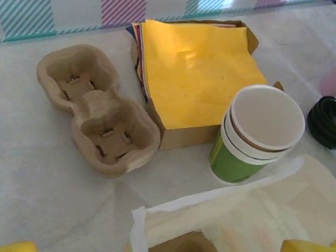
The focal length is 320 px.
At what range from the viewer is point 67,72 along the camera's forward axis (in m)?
0.483

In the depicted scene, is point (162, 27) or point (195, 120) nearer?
point (195, 120)

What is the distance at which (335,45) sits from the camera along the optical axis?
0.691m

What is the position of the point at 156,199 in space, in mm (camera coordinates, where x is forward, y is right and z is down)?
(440, -17, 103)

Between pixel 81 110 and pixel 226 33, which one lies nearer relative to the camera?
pixel 81 110

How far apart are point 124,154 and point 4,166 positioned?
0.166 meters

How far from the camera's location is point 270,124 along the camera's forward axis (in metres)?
0.364

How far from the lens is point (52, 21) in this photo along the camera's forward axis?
0.566 m

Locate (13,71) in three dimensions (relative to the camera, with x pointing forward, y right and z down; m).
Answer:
(0.512, -0.253, -0.090)

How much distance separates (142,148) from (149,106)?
7.3cm

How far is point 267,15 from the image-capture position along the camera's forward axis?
0.705 meters

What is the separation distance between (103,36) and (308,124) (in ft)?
1.303

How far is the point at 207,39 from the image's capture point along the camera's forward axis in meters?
0.550

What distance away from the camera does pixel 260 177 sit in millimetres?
488

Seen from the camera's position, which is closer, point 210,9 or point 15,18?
point 15,18

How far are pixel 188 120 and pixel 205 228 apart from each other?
16.6 cm

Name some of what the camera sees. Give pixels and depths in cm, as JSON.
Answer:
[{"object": "takeout coffee", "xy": [257, 133], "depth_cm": 35.3}, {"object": "bag", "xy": [265, 210], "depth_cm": 26.5}]

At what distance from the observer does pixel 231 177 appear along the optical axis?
1.445 feet
